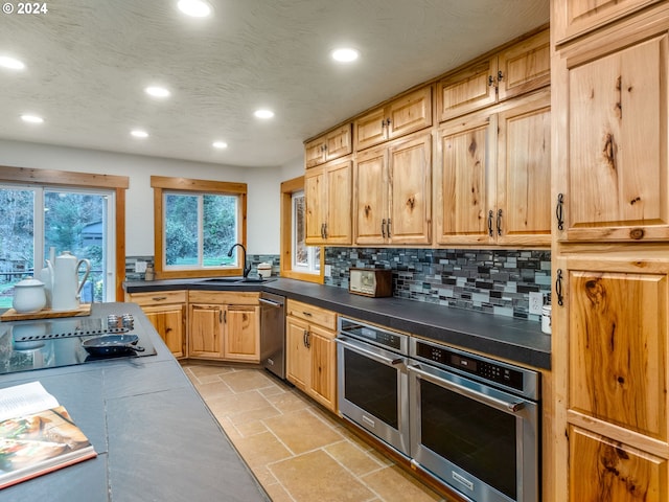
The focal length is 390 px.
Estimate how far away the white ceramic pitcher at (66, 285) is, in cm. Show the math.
Edge pixels: (69, 251), (69, 311)
Actual size: about 34.4 cm
Size in the image = 311 - 251 = 60 px
Depth = focal length * actual size / size in the image = 390 * 34.4 / 60 = 223.6 cm
